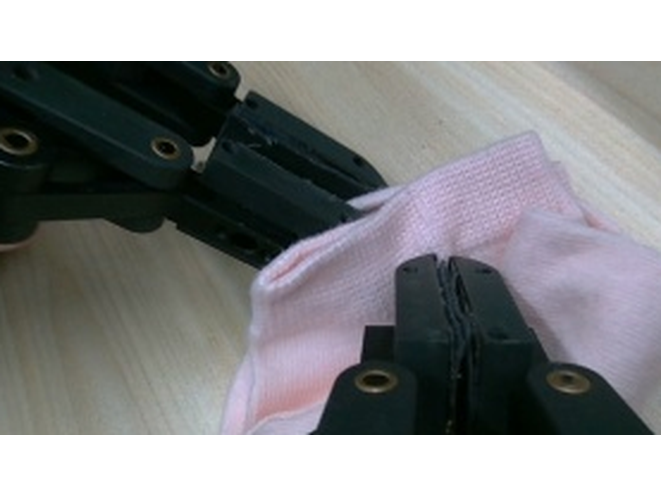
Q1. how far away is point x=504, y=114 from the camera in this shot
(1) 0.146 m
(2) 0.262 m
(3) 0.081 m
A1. (1) 0.146 m

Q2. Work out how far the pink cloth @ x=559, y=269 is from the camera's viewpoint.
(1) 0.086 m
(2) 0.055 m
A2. (1) 0.086 m

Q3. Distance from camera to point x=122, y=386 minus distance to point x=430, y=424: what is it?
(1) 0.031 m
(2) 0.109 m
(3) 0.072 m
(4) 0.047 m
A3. (3) 0.072 m

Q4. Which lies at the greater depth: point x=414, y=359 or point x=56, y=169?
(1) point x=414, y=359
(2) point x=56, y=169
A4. (2) point x=56, y=169

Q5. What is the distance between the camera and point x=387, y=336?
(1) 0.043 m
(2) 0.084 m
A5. (2) 0.084 m

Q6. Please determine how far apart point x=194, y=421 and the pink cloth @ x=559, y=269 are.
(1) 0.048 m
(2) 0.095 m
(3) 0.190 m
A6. (2) 0.095 m

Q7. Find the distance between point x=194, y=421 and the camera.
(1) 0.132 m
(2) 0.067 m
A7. (1) 0.132 m

